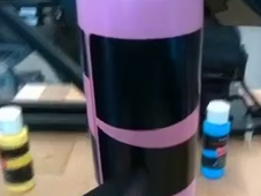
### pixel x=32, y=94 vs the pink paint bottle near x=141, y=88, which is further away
pixel x=32, y=94

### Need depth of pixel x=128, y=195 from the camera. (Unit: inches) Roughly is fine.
3

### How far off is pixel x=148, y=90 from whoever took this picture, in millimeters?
94

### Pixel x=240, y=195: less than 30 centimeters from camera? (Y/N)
N.

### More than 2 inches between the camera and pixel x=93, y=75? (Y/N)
Y.

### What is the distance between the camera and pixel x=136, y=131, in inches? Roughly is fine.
4

